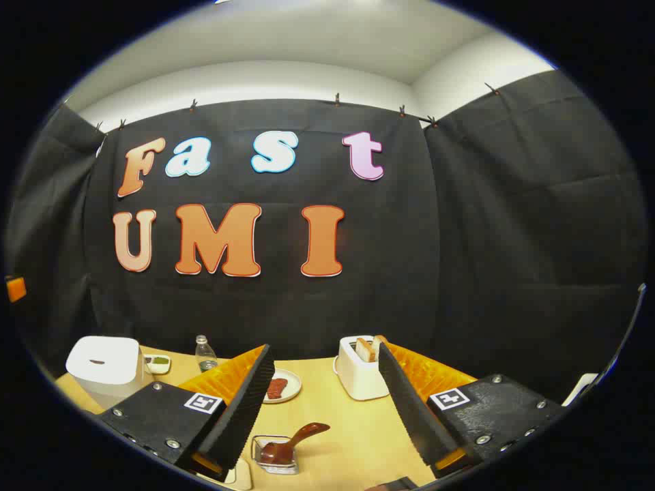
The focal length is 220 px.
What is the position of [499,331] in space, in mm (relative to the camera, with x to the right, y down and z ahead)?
(618, 344, 537)

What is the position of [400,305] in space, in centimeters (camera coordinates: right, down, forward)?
(32.2, 29.7, 88.8)

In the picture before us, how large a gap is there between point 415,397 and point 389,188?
953 mm

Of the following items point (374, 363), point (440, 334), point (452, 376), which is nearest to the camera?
point (452, 376)

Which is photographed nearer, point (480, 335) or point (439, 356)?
point (480, 335)

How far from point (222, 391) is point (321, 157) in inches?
37.02

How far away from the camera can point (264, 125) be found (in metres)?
0.82

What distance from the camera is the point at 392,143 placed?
94.2 cm

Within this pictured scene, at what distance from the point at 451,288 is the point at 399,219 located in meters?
0.42

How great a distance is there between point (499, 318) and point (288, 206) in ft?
3.07

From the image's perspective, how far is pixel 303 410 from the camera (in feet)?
1.31

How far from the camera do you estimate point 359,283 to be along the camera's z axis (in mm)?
862

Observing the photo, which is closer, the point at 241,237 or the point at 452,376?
the point at 452,376

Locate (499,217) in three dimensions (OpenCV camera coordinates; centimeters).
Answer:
(65.3, -12.6, 62.8)

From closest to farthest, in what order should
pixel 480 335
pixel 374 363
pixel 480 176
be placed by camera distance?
pixel 374 363 → pixel 480 335 → pixel 480 176

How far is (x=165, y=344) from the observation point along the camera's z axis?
2.266 ft

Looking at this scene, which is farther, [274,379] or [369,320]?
[369,320]

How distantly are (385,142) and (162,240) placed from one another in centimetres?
113.5

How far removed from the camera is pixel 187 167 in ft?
2.46

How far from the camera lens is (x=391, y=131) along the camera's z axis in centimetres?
95.1

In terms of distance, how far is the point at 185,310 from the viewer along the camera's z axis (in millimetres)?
723

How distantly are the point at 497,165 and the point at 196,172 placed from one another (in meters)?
1.25

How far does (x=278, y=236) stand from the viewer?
31.92 inches
